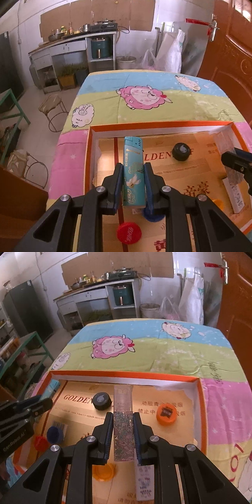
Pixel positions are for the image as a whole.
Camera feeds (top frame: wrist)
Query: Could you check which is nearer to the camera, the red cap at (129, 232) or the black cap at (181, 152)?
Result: Going with the red cap.
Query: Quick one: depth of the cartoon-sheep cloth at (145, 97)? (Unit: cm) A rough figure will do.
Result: Estimated at 29 cm.
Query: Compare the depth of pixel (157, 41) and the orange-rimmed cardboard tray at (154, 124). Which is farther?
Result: Pixel (157, 41), by depth.
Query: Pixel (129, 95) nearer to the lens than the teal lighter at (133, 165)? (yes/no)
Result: No.
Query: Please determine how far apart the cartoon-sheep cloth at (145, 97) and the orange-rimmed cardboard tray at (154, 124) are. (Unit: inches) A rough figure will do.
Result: 5 in or so.
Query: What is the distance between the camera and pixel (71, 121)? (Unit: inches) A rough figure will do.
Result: That's 9 in.
